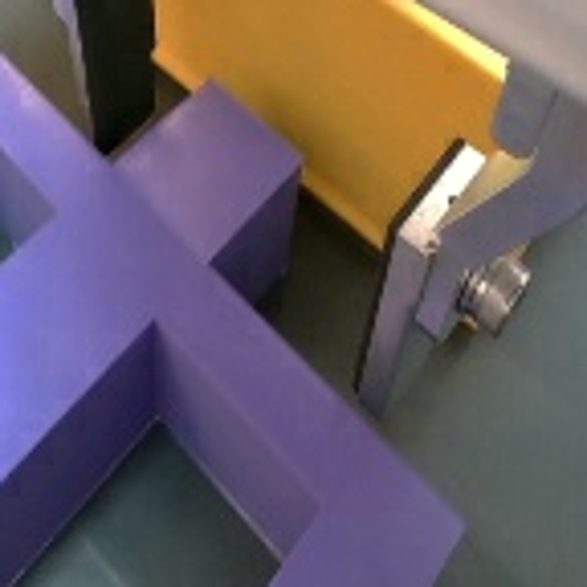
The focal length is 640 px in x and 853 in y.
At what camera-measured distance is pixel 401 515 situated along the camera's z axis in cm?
11.4

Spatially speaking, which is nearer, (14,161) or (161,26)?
(14,161)

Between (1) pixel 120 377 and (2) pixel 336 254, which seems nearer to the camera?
(1) pixel 120 377

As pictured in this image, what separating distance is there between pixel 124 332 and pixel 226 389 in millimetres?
22

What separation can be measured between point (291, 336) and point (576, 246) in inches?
3.41

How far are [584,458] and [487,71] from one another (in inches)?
2.96

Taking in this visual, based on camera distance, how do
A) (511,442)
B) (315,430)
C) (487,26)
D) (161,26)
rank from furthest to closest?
(161,26)
(511,442)
(315,430)
(487,26)

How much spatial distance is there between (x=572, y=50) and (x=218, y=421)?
3.19 inches

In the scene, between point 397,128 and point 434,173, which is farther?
point 397,128

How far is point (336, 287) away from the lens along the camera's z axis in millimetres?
174

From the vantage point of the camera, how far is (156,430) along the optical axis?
0.147 meters

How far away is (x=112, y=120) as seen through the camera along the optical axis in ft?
0.573

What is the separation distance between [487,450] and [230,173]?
7.9 cm

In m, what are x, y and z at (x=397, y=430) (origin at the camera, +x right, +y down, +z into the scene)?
(0.025, 0.025, 0.156)

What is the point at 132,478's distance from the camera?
0.140 meters

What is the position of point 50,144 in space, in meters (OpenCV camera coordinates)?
(-0.056, -0.026, 0.143)

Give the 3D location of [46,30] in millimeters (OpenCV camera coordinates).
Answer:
(-81, -65, 206)

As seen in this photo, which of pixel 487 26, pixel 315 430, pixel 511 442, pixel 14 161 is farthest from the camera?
pixel 511 442

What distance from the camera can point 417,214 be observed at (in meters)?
0.122

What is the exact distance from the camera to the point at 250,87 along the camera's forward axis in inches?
7.02

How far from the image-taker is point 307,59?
0.529ft

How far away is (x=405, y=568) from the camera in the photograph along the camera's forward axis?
109 mm

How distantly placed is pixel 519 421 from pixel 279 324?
0.202 feet
